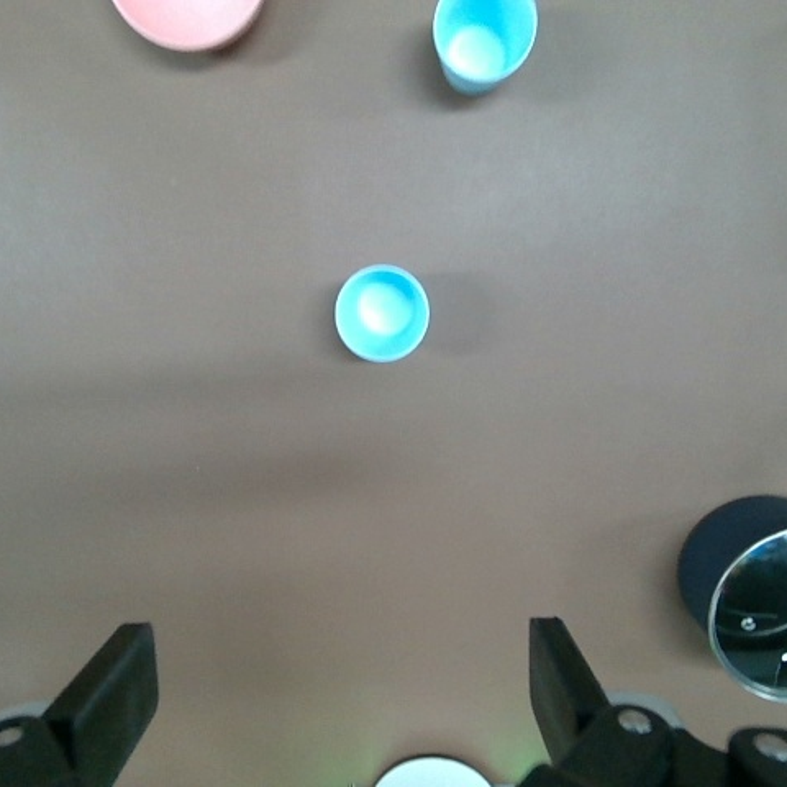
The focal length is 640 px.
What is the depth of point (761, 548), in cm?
53.4
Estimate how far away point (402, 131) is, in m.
0.560
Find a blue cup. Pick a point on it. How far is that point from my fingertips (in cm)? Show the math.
Where the fingertips would meet: pixel (346, 627), depth ≈ 16.4 cm
Blue cup: pixel (484, 36), depth ≈ 52.4 cm
Ahead = object depth - fingertip depth = 52.4 - 16.4 = 36.0 cm
Right of the fingertips ≈ 9.1 cm
Down from the fingertips ≈ -35.9 cm
Total distance = sqrt(ahead^2 + right^2 + down^2) = sqrt(36.0^2 + 9.1^2 + (-35.9)^2) = 51.6 cm
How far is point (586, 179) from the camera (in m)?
0.558
